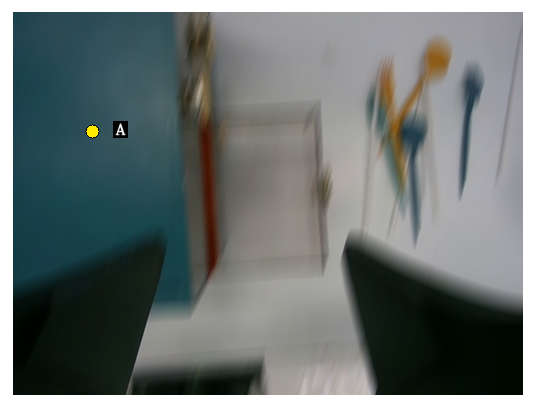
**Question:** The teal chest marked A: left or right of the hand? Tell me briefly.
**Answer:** Left.

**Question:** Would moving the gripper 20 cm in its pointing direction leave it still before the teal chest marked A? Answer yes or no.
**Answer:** No.

